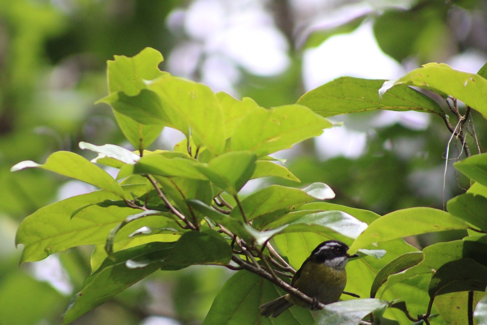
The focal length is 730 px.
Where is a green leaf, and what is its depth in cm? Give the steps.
Pixel: (363, 97)
Endpoints: (302, 96), (438, 105)
Size in the image = √((438 - 302)² + (105 - 96)²) = 136 px
True size ≈ 15.0 cm
Depth = focal length · true size / size in the image = 730 · 15.0 / 136 = 80.5 cm
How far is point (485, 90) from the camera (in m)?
0.701
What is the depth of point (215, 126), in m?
0.676
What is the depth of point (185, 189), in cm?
69.9
